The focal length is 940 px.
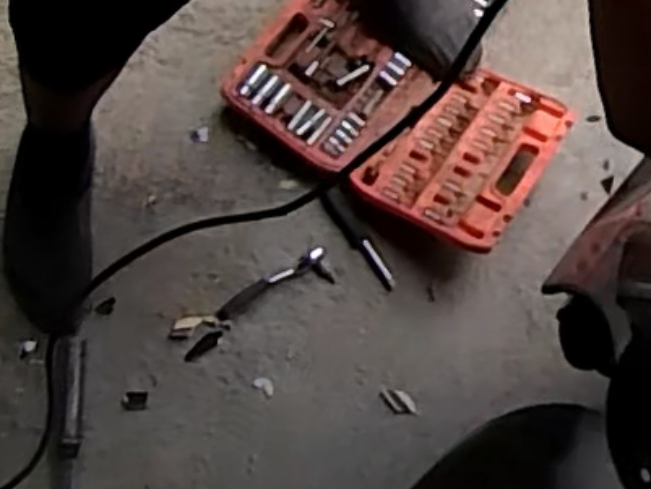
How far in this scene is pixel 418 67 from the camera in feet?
4.136

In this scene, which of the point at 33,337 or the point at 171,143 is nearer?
the point at 33,337

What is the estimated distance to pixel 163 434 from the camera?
3.578ft

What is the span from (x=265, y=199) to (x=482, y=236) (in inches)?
10.84

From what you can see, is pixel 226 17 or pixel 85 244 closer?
pixel 85 244

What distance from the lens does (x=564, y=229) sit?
1.258 m

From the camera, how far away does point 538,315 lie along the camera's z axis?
121.7 cm

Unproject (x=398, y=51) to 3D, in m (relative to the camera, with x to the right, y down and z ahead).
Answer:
(0.096, -0.256, 1.260)

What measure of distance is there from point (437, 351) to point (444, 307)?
0.177ft

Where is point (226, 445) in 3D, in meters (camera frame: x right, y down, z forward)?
(-0.116, 0.233, 1.103)

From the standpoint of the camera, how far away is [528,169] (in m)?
1.188

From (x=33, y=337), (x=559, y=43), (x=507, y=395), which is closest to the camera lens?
(x=33, y=337)

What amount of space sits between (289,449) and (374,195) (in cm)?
31.9

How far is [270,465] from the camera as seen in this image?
1108 millimetres

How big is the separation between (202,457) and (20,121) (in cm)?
47.2

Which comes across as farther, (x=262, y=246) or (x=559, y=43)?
(x=559, y=43)

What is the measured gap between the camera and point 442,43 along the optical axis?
1257 mm

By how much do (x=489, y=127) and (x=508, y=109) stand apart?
0.042m

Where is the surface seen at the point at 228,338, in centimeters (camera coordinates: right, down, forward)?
(-11.8, 11.3, 114.0)

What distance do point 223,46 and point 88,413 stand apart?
51.4 cm

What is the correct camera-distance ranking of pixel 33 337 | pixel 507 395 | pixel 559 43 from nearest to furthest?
pixel 33 337 → pixel 507 395 → pixel 559 43

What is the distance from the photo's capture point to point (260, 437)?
111.3 centimetres

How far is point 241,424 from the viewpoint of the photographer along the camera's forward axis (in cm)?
111.4
